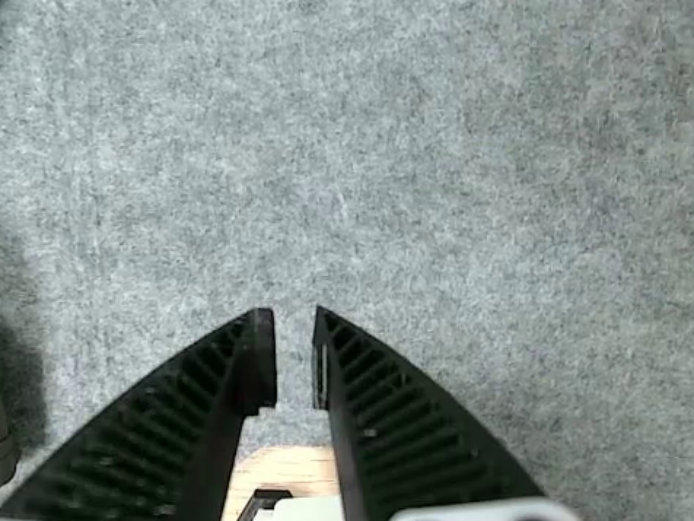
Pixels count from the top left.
1. Need depth of the spot at pixel (391, 480) from the camera. I need it in millimeters. Number only.
89
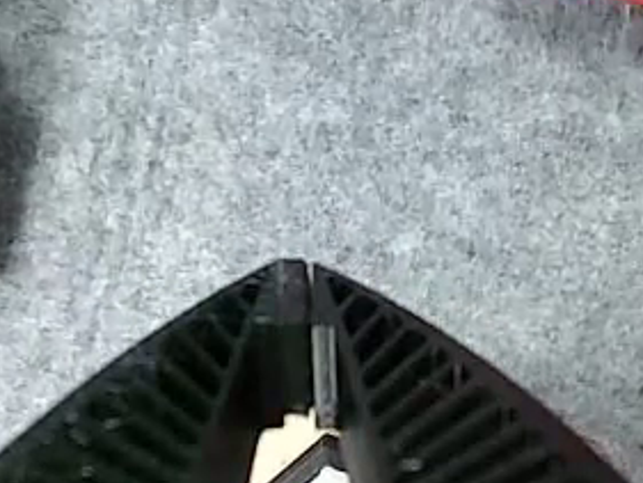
2. Need depth of the spot at pixel (543, 97) from the camera. I need it in millimeters. Number only.
224
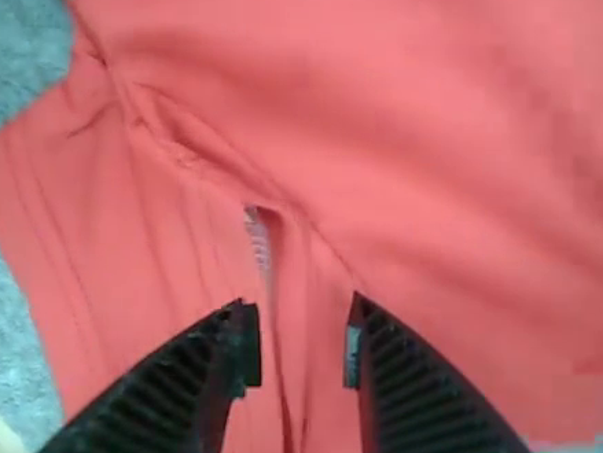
3. Need depth of the spot at pixel (580, 7) from the camera. I need it in millimeters. Number only.
157
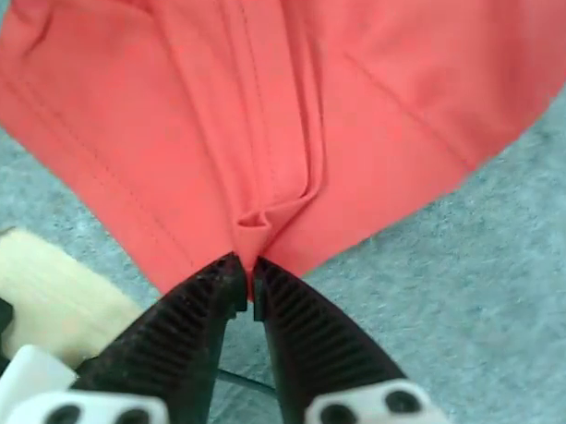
4. Need depth of the spot at pixel (92, 118) from the camera. I need it in millimeters. Number only.
146
